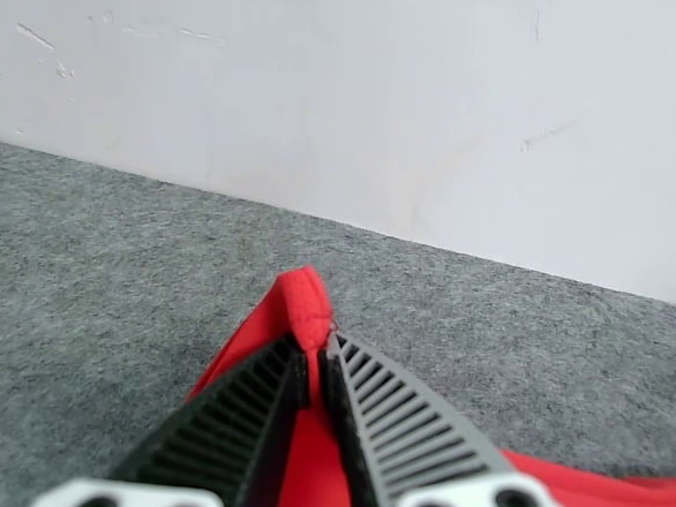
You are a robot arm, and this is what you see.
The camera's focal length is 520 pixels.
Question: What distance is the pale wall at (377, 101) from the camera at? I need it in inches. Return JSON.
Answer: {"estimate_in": 11.4}

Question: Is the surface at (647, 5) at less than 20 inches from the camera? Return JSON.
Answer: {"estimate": true}

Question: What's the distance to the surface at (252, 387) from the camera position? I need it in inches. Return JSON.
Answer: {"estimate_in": 4.3}

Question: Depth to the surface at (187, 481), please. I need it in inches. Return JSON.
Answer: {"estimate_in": 3.2}

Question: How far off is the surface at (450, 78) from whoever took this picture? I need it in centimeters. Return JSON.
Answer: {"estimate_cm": 27.7}

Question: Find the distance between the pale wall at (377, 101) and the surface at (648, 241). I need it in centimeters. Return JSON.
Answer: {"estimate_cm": 16.5}

